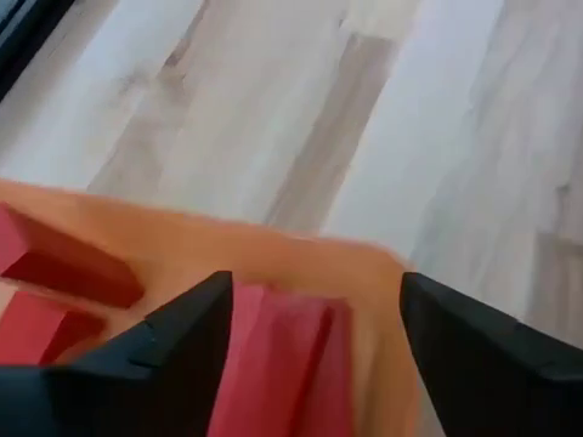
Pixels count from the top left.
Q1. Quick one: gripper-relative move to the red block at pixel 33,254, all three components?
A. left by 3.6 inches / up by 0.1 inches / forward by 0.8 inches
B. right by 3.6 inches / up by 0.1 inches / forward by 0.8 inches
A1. A

